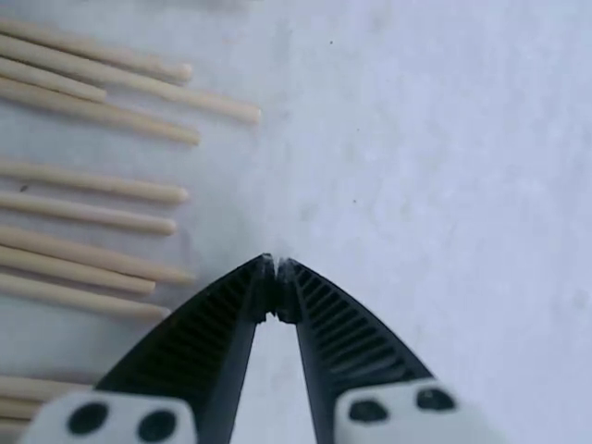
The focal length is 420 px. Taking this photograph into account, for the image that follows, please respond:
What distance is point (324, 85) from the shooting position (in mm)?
150

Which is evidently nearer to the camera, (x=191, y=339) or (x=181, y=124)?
(x=191, y=339)

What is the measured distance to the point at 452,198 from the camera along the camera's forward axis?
159 mm

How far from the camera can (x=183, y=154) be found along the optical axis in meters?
0.136

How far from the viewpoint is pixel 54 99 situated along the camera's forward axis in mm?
128

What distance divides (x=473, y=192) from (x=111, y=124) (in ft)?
0.429

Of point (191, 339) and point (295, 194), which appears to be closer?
point (191, 339)

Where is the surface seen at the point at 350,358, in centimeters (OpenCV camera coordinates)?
(1.3, 3.0, 9.0)

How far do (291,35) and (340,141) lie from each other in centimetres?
4.1

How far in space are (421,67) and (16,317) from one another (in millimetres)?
159

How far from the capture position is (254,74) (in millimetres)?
144

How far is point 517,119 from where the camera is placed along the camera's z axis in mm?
168

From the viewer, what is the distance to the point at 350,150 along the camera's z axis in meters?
0.151

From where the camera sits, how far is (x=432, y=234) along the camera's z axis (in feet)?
0.511

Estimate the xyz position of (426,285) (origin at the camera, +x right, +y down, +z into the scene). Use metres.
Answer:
(0.050, 0.025, 0.154)

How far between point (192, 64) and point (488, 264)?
12.9cm

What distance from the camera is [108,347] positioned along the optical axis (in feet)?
0.417

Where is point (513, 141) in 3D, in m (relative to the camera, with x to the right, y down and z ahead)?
(0.088, -0.030, 0.167)

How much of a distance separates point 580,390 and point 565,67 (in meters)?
0.132
